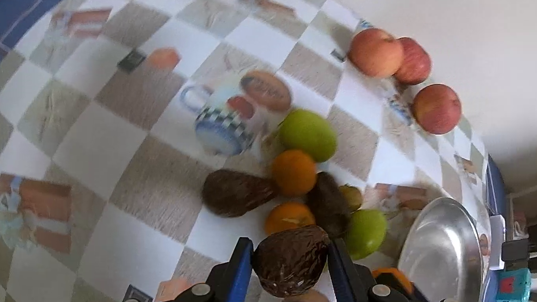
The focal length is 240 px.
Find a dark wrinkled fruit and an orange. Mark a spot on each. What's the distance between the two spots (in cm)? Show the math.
Dark wrinkled fruit: at (328, 204), depth ≈ 17.3 cm
Orange: at (293, 168), depth ≈ 17.1 cm
Difference in the image plane ≈ 3.6 cm
Depth difference = 17.3 − 17.1 = 0.2 cm
Straight-line distance = √(difference in the image plane² + depth difference²) = √(3.6² + 0.2²) = 3.6 cm
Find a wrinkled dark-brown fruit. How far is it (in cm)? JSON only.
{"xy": [288, 261], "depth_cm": 10.7}
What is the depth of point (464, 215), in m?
0.26
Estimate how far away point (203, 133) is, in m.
0.18
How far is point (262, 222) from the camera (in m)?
0.18
